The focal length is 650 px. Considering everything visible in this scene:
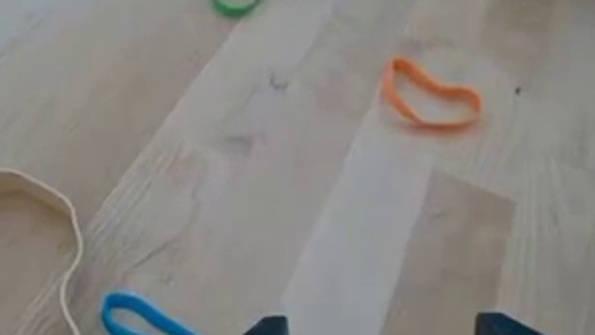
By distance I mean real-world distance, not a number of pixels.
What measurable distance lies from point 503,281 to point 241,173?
0.142 metres

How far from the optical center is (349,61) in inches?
15.80

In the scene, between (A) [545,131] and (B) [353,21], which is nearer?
(A) [545,131]

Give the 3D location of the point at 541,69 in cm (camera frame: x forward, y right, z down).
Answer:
(42.9, 16.2, -6.4)

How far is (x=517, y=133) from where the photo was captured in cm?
38.4

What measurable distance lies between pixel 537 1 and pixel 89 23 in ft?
1.026

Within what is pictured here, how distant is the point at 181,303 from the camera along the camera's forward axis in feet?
0.918

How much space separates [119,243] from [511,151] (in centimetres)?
22.5

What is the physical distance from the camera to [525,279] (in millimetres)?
317

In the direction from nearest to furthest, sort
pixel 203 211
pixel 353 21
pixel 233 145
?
pixel 203 211, pixel 233 145, pixel 353 21

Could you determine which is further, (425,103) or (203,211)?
(425,103)

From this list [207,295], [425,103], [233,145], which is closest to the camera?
[207,295]

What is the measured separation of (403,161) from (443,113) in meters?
0.050

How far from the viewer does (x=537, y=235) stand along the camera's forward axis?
0.337 metres

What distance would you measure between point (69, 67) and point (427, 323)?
23.2 centimetres

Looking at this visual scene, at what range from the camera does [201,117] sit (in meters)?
0.352

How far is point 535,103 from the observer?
40.5 centimetres

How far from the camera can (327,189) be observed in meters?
0.334

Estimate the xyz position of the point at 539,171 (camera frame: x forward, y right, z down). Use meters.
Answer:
(0.368, 0.139, 0.003)

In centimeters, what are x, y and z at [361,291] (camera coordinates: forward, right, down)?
(29.8, 3.0, 5.8)

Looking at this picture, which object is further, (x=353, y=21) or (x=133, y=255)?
(x=353, y=21)

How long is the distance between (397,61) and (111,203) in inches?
7.83

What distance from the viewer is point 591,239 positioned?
341 mm
